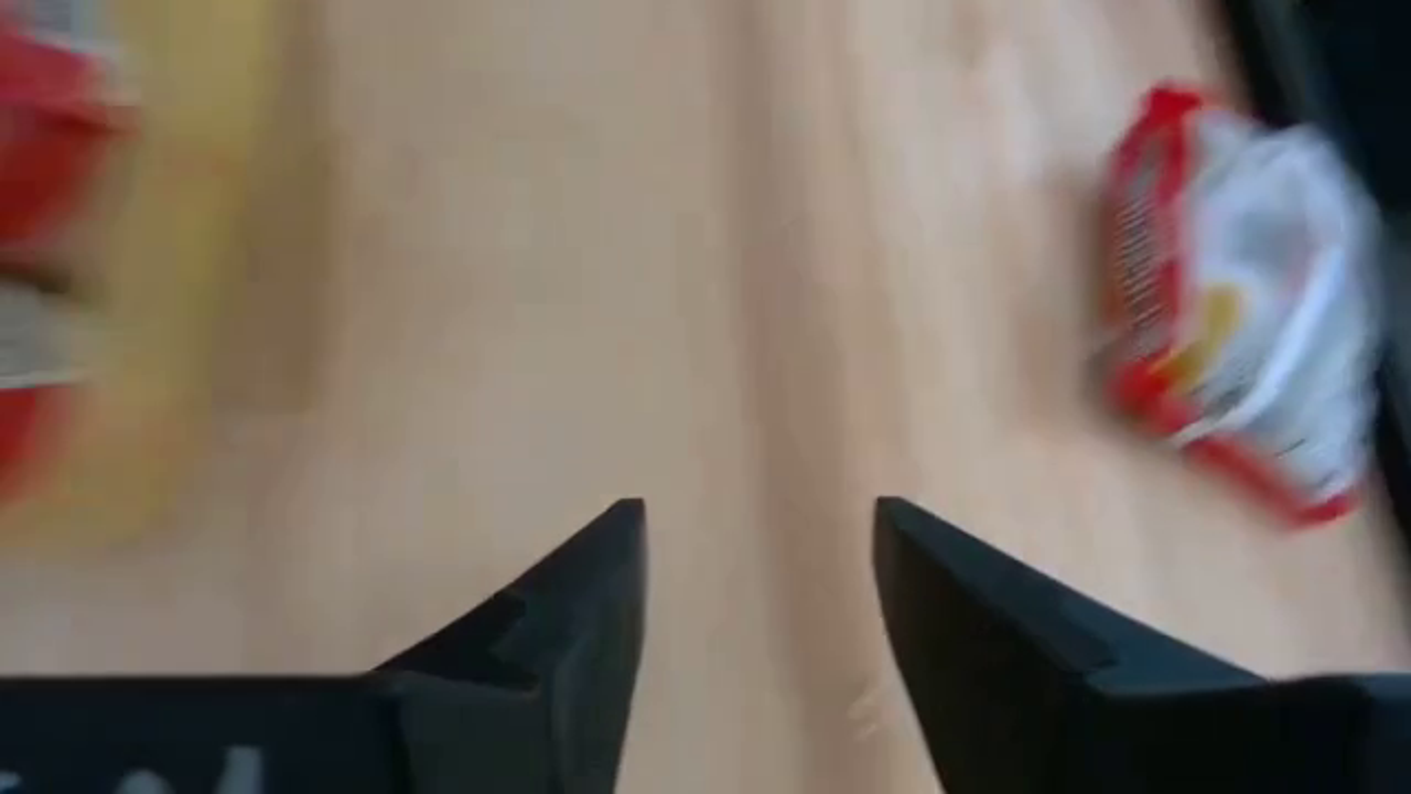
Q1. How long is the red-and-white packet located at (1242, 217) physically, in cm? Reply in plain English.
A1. I'd guess 13.0 centimetres.

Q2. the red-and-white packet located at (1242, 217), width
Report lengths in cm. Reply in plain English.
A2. About 9.2 centimetres.

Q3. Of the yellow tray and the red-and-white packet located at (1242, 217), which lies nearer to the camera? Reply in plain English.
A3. Should be the yellow tray.

